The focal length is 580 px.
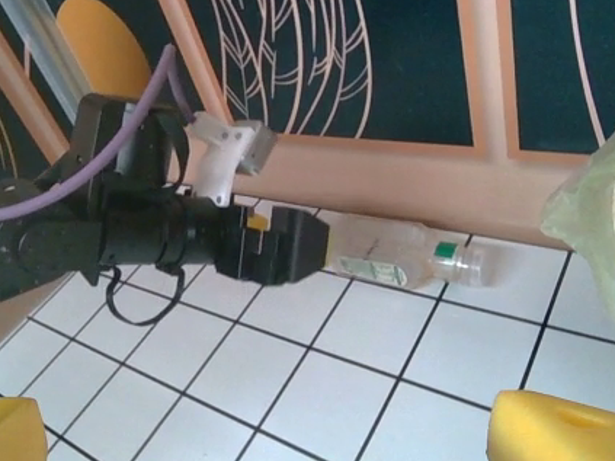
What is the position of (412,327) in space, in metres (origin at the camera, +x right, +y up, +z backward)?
(0.103, -0.096, -0.586)

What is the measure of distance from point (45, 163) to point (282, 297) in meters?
0.442

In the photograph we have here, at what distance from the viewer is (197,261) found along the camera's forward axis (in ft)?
1.494

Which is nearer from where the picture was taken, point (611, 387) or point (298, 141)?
point (611, 387)

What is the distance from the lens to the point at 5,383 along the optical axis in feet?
2.212

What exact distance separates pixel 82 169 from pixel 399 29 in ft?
1.069

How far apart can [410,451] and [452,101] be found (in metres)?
0.322

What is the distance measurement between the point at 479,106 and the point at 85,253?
0.383m

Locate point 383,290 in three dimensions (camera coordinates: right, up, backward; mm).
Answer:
(80, -64, -631)

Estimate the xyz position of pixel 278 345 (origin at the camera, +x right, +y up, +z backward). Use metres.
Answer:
(-0.032, -0.121, -0.612)

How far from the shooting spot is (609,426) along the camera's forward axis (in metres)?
0.079

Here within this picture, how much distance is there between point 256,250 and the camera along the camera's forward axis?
1.496 feet

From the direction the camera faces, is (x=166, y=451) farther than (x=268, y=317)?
No

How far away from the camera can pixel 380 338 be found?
1.925ft

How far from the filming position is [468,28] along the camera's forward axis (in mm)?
505

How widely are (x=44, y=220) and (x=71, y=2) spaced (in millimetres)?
512

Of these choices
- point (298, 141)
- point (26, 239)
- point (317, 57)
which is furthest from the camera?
point (298, 141)

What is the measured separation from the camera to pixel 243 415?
1.832 ft

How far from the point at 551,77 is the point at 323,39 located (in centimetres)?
21.7

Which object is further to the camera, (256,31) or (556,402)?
(256,31)

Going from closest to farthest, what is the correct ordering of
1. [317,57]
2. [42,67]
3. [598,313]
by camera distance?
[598,313]
[317,57]
[42,67]

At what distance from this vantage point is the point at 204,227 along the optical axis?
0.445 m

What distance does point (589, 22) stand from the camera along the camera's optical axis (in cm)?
45.8
